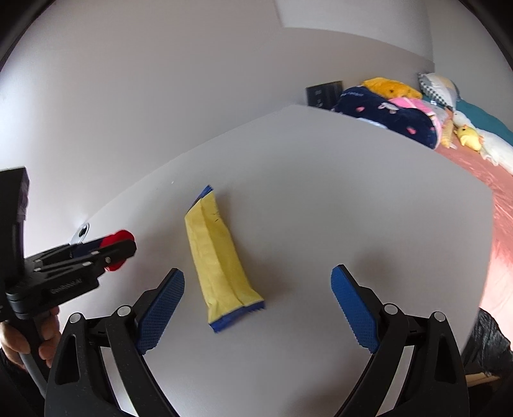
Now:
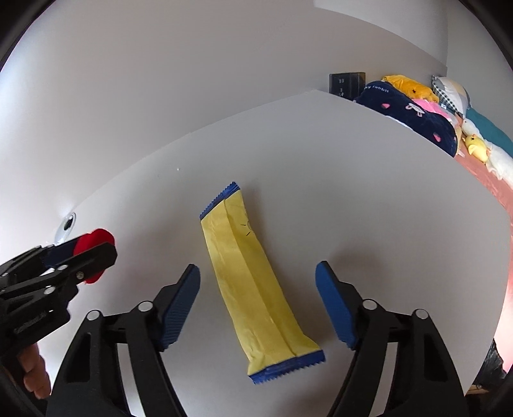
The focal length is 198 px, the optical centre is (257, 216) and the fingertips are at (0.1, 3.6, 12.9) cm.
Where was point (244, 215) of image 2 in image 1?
[214, 207]
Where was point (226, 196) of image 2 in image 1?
[202, 196]
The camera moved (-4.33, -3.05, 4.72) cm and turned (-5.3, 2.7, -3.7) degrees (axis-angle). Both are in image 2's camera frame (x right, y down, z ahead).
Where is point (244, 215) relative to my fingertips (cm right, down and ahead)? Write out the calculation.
In image 1: (214, 207)
Lens distortion: small
With the camera's turn undone = (214, 207) rotated by (5.3, -2.7, 3.7) degrees = (205, 185)
Disparity in x = 205 - 244 = -39 px
Pixels from centre = 205 - 257 = -52 px
Depth = (focal length · move right - pixels from centre · move ahead) / disparity = (198 · (-4.33) - (-52) · 4.72) / (-39) = (-857.34 - (-245.44)) / (-39) = -611.9 / (-39) = 15.7 cm
Right of the camera = (x - centre x) · depth / focal length = (244 - 257) · 15.7 / 198 = -1.0 cm
Down from the camera = (y - centre y) · depth / focal length = (215 - 216) · 15.7 / 198 = -0.1 cm
From the fingertips = (right, down, depth) - fingertips = (-1.0, -0.1, 15.7) - (0.1, 3.6, 12.9) = (-1.1, -3.7, 2.8) cm
Would closing now pinch that exact spot? no
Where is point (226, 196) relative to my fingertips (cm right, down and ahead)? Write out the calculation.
In image 1: (202, 196)
Lens distortion: too large to triangulate
Estimated depth ≈ 16.2 cm
Right of the camera = (x - centre x) · depth / focal length = (226 - 257) · 16.2 / 198 = -2.5 cm
Down from the camera = (y - centre y) · depth / focal length = (196 - 216) · 16.2 / 198 = -1.6 cm
From the fingertips = (right, down, depth) - fingertips = (-2.5, -1.6, 16.2) - (0.1, 3.6, 12.9) = (-2.6, -5.2, 3.3) cm
Would closing now pinch that exact spot? no
